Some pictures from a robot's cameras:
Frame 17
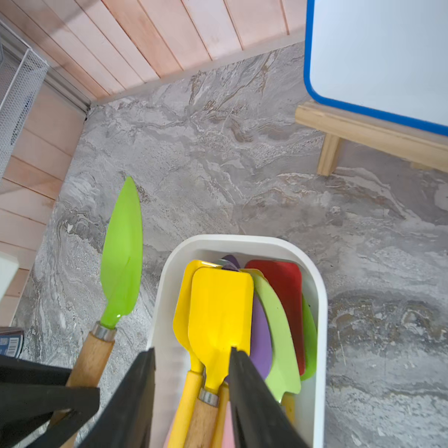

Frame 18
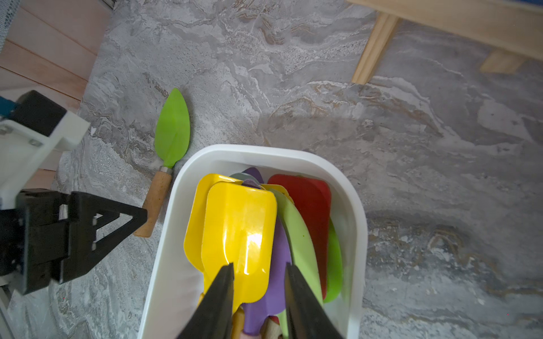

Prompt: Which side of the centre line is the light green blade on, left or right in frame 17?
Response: Left.

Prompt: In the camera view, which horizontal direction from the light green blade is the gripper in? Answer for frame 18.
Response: Right.

